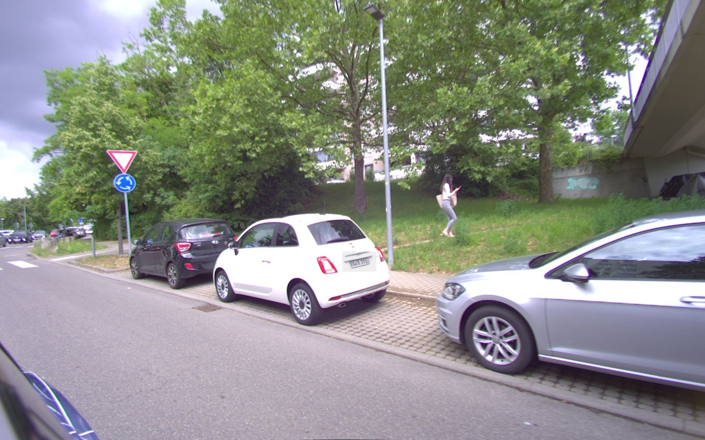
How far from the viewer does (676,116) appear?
13.8 metres

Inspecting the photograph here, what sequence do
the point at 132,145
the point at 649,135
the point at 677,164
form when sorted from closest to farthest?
the point at 132,145 < the point at 649,135 < the point at 677,164

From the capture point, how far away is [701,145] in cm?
2101

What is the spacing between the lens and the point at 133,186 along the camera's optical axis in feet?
39.8

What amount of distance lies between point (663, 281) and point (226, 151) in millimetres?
16244

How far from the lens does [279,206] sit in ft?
67.4

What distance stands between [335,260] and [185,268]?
4.30 m

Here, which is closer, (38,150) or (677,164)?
(677,164)

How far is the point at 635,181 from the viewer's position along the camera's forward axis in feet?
80.4

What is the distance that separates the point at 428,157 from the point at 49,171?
34610 mm

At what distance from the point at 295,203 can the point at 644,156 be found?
21844mm

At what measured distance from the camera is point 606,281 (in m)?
2.79

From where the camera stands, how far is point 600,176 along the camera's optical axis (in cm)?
2553

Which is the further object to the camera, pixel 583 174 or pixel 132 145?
pixel 583 174

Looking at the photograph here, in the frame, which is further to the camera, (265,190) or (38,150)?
(38,150)

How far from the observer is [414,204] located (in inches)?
801

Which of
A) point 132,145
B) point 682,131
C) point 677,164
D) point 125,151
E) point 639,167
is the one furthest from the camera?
point 639,167

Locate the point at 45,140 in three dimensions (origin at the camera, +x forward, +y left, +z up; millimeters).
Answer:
(34305, 28231, 7126)

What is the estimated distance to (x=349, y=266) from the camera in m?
5.07

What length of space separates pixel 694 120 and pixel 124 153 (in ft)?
67.1

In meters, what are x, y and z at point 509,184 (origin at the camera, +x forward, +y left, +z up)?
(25.90, -11.45, 2.37)

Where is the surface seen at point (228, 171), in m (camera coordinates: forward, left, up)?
(16.19, 5.22, 2.05)

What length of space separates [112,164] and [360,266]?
12102 mm
